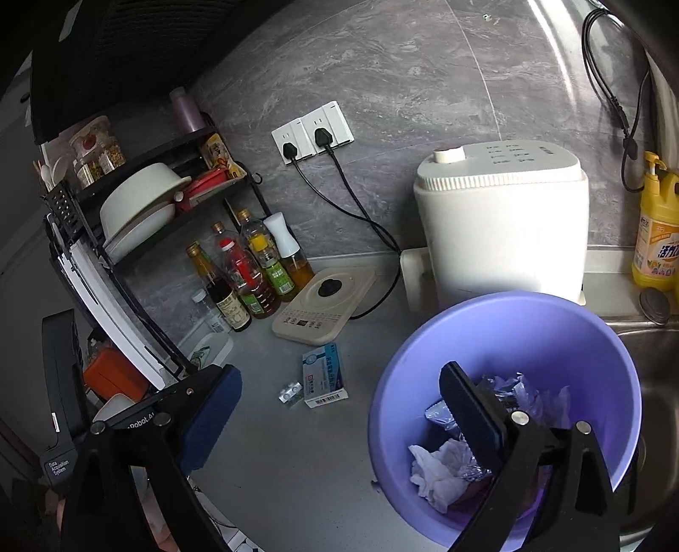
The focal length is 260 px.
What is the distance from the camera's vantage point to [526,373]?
0.199m

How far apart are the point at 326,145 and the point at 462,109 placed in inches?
10.23

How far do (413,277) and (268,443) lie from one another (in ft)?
1.110

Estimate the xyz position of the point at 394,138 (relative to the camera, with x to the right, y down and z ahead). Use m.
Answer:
(0.096, -0.269, 0.397)

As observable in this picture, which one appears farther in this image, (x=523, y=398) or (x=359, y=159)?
(x=359, y=159)

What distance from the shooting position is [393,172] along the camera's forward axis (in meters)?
0.443

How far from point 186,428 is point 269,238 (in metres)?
0.578

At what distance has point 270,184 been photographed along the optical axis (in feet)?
1.950

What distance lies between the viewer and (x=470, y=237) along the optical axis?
0.220m

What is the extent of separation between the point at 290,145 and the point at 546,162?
1.550ft

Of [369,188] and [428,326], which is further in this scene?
[369,188]

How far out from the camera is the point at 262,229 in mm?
616

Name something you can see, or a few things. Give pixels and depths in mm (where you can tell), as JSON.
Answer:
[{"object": "pack", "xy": [291, 392], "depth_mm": 392}, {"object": "purple bucket", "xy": [594, 339]}, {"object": "box", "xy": [323, 375], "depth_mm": 393}, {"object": "sink", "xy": [653, 382]}]

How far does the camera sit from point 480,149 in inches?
10.28

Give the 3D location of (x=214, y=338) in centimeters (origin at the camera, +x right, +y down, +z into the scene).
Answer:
(-32.5, 12.2, 62.1)

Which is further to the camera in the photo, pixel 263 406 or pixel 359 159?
pixel 359 159

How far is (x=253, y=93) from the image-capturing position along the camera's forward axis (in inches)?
17.07

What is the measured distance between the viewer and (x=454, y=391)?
0.089 metres
